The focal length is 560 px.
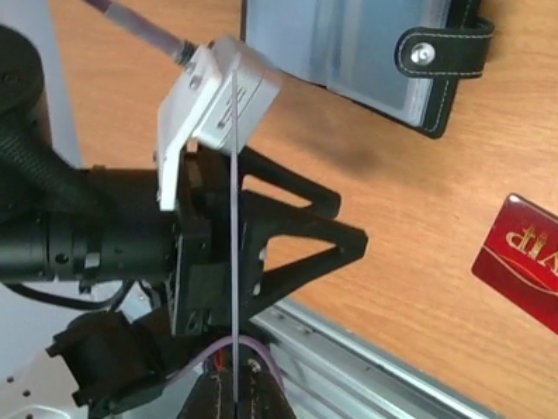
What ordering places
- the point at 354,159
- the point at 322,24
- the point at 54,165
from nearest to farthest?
1. the point at 54,165
2. the point at 322,24
3. the point at 354,159

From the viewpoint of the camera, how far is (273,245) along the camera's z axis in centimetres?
43.5

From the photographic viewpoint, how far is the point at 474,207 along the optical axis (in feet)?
0.95

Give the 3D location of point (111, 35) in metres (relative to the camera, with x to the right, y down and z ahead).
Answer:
(-0.158, -0.164, 0.507)

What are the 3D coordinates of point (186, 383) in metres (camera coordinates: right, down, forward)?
(-0.109, 0.204, 0.645)

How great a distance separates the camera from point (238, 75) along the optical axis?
0.739ft

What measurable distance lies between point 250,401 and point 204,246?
0.16 m

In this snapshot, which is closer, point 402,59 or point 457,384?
point 402,59

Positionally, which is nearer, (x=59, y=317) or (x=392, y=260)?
(x=392, y=260)

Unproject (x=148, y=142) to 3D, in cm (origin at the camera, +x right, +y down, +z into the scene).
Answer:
(-12.7, -6.5, 52.7)

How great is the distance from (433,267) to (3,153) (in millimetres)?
235

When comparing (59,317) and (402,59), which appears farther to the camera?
(59,317)

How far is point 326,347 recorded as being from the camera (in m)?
0.43

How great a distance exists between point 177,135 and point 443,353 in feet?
0.70

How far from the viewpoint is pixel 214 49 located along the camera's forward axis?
0.24m

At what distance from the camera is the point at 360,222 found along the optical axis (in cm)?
35.4

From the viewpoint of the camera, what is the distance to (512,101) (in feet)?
0.84

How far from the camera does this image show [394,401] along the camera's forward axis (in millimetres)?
390

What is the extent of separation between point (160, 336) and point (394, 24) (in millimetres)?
350

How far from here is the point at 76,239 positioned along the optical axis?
246 millimetres

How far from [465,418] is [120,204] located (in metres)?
0.25

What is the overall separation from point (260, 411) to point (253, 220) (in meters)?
0.17

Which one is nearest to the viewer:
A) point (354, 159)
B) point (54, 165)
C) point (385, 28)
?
point (54, 165)
